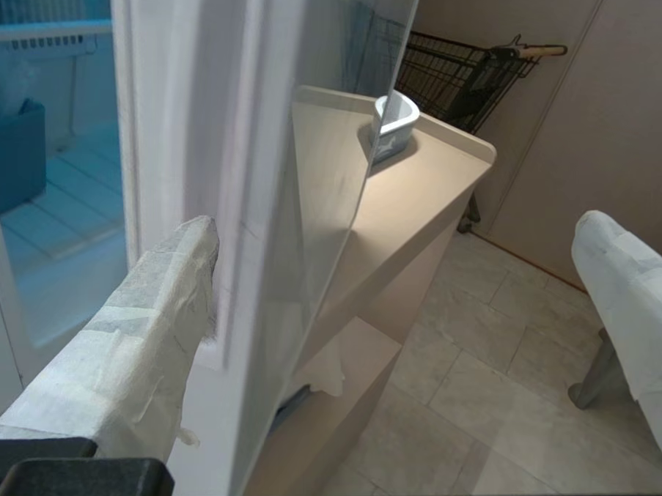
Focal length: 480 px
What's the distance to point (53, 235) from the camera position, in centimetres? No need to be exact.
approx. 40 centimetres
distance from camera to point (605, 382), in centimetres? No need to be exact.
approx. 159 centimetres
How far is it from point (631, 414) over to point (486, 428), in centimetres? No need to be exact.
approx. 65 centimetres
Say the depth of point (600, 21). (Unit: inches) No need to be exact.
approx. 65 inches
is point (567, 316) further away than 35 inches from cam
yes
